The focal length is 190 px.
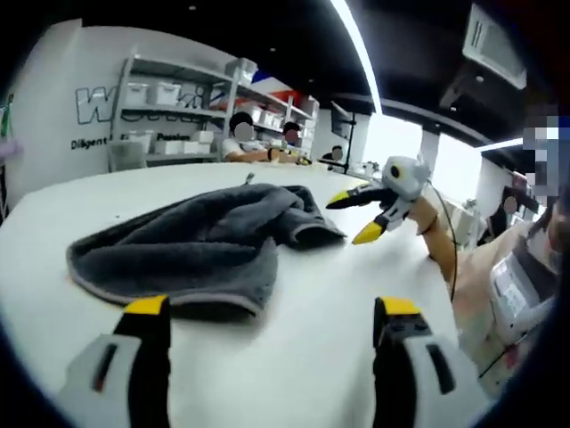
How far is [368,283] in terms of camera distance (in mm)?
235

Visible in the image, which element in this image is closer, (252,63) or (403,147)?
(252,63)

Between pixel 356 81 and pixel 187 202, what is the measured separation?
198.31 inches

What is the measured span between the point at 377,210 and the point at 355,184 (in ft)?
2.202

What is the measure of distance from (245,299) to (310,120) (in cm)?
561.7

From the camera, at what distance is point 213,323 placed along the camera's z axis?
0.481ft

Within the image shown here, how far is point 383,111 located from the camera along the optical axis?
4679 mm

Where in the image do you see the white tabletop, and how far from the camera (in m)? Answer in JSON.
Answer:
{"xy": [313, 294], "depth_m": 0.208}

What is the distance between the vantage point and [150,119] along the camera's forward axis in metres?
1.798

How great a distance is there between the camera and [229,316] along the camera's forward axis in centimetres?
15.9

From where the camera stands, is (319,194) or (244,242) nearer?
(244,242)

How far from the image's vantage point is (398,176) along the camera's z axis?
0.871 feet

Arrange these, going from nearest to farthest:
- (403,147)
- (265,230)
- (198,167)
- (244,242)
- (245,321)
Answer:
(245,321)
(244,242)
(265,230)
(198,167)
(403,147)

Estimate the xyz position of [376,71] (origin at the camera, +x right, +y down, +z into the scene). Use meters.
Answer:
(2.088, -3.083, 2.751)

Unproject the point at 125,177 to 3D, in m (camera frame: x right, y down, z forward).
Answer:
(-0.624, -0.147, 0.551)

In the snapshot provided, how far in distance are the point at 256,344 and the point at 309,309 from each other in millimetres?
73

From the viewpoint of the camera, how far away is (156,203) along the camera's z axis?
0.372 meters

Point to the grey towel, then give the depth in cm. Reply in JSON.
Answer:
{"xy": [191, 246], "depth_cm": 20.5}

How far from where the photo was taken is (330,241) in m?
0.352
